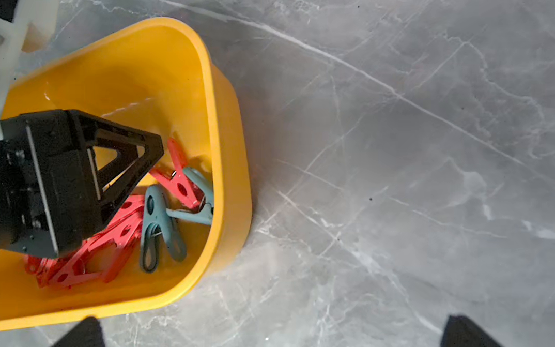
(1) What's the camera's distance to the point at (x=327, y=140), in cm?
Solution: ~23.4 cm
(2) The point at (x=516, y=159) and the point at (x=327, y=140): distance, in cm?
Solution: ~10.5 cm
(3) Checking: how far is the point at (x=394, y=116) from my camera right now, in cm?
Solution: ~22.2 cm
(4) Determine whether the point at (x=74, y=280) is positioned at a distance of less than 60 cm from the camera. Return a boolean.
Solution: True
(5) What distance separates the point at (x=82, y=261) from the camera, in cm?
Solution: ~27.4 cm
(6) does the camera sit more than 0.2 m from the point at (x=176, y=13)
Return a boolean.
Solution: True
